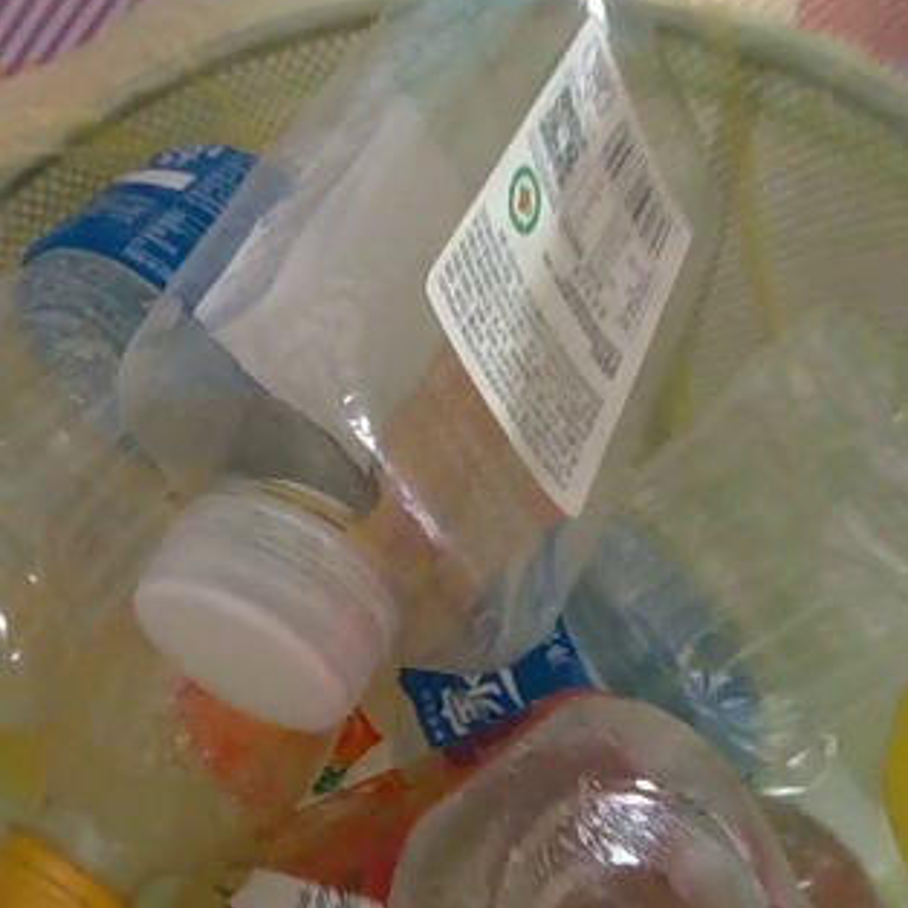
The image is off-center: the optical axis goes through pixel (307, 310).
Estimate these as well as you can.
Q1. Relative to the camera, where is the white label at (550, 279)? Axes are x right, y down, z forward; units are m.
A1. 0.046, -0.006, 0.216

